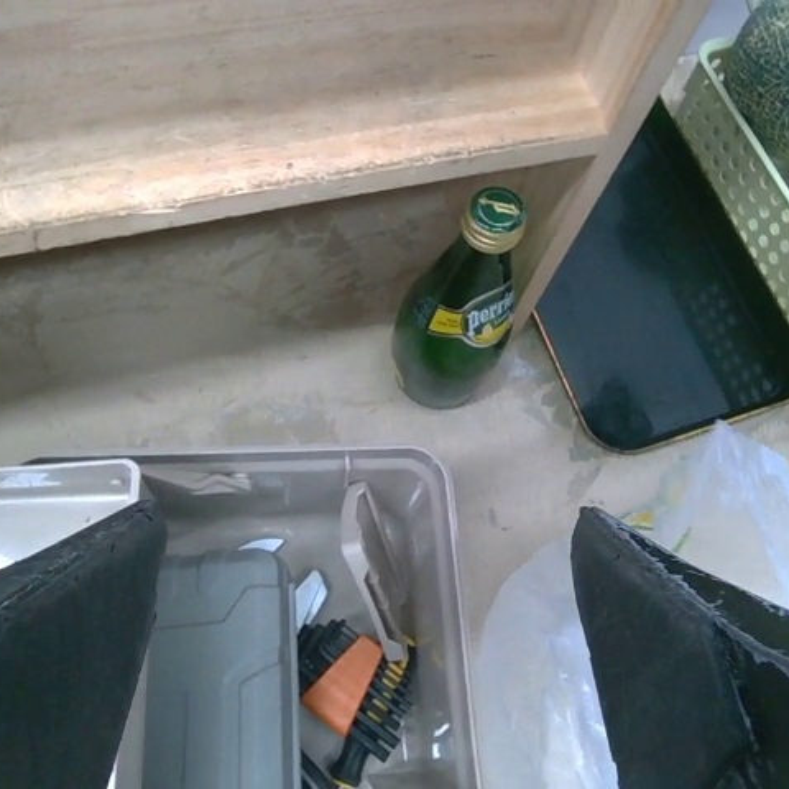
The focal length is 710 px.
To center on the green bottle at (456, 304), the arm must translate right.
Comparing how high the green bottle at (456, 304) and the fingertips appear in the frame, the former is higher.
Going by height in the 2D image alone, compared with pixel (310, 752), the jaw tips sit higher.
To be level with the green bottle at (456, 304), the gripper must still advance 0.20 m.
